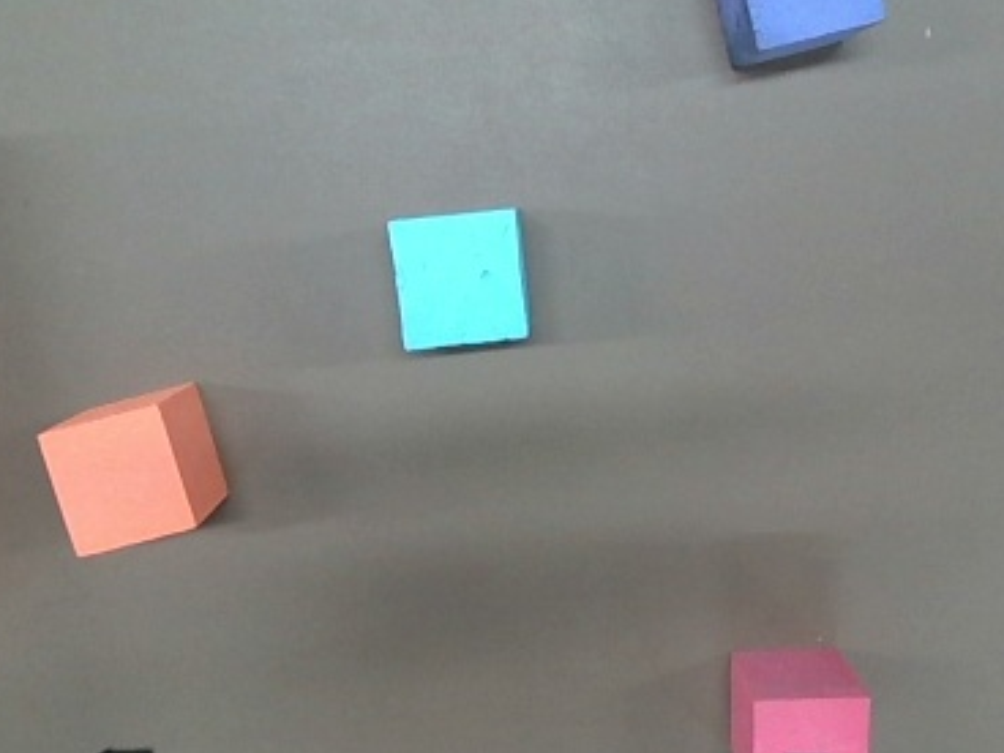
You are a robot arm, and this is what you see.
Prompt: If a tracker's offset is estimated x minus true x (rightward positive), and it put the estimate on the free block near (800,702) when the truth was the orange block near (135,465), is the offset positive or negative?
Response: positive

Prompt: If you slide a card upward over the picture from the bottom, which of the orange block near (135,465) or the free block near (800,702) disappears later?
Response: the orange block

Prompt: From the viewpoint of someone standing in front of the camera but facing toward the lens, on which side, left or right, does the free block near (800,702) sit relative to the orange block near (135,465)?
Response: left

